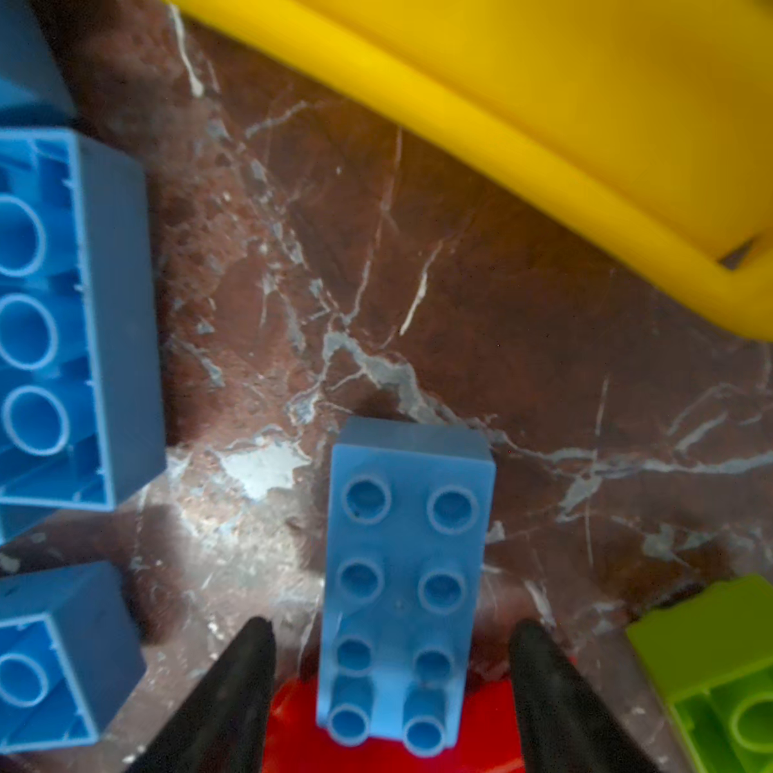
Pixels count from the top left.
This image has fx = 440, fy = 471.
### Reading the scene right to left like a line of text, which comes first, the red brick at (293, 730) or the blue brick at (411, 550)?
The blue brick.

### After rotating the image 180 degrees, would the blue brick at (411, 550) be shown lower than the red brick at (293, 730)?
Yes.

### If the red brick at (293, 730) started tipping sideways toward the blue brick at (411, 550), which side of the red brick at (293, 730), right or left as the camera sees it, would need a brace?
Right.

